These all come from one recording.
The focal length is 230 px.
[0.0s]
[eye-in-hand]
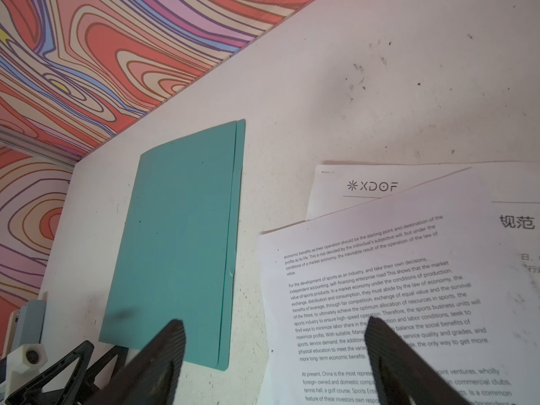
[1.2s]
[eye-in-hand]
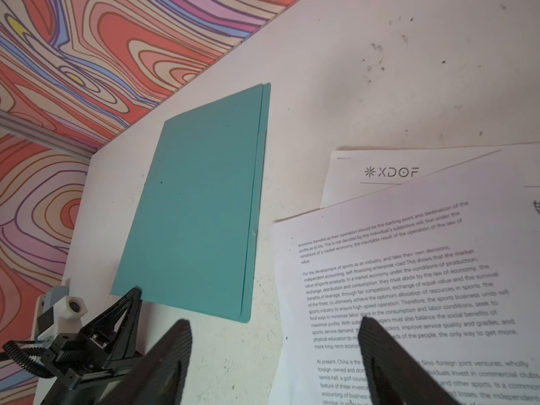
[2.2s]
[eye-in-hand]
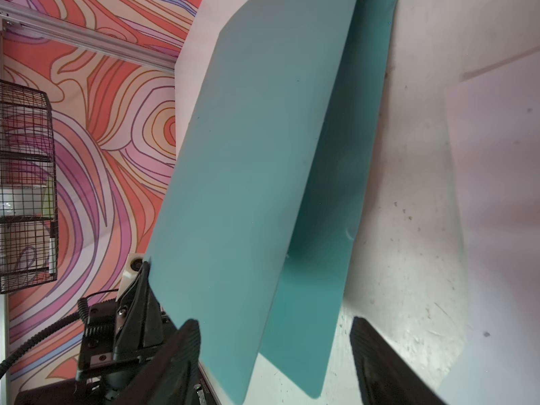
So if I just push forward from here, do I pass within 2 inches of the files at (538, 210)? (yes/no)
No
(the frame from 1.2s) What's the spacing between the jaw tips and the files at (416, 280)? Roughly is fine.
About 6 inches
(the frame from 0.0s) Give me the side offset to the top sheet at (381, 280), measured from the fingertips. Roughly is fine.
Right by 4 inches
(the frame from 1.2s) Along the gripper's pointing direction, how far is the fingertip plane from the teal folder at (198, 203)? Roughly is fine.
About 10 inches
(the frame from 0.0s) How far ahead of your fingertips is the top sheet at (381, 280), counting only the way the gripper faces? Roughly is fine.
About 3 inches
